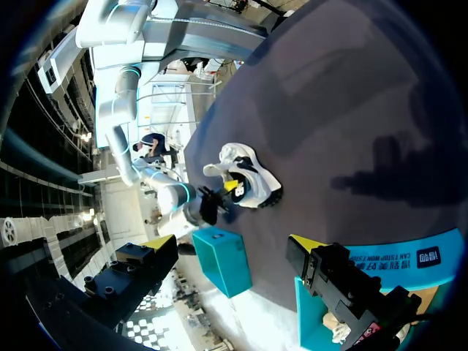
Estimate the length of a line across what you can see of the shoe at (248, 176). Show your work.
True size ~ 13.4 cm
Endpoints: (230, 195), (260, 164)
Size in pixels = sqrt((260 - 230)**2 + (195 - 164)**2) = 43 px
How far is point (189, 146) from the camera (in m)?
1.126
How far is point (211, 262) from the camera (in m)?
0.887
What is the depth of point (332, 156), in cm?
28.3
